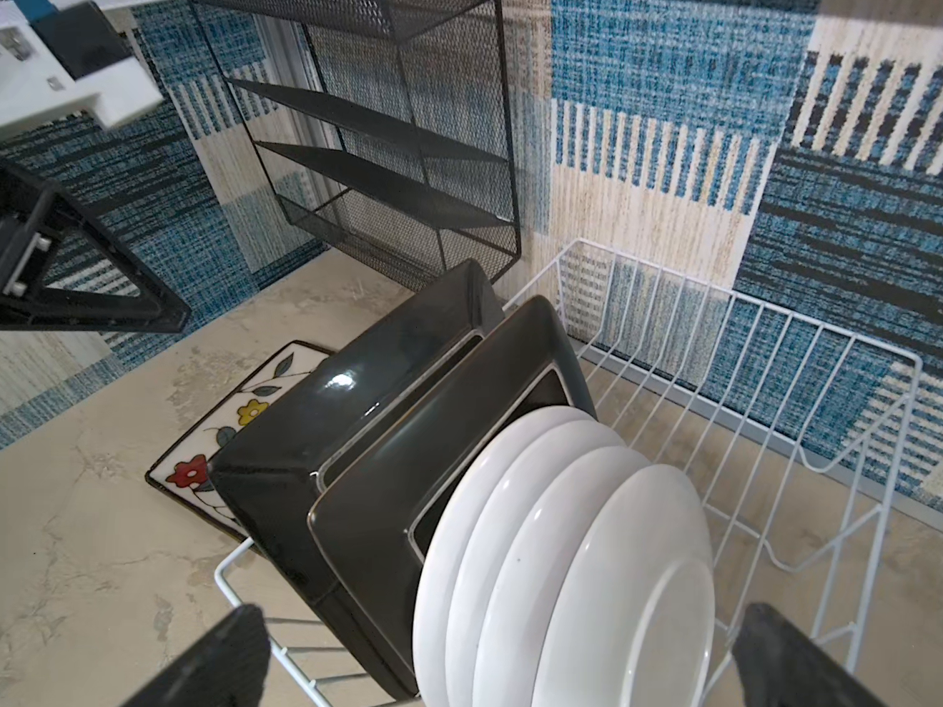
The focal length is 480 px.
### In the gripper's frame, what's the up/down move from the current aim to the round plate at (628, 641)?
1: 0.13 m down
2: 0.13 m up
1

